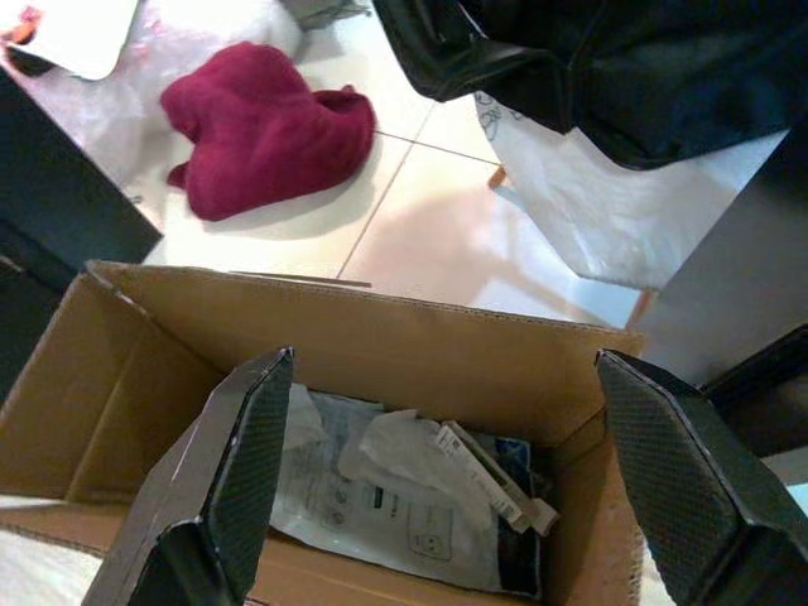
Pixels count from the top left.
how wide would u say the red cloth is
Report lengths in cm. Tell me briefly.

In reality, the red cloth is 34.0 centimetres wide.

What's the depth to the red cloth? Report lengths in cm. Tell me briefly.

The camera is separated from the red cloth by 85.9 centimetres.

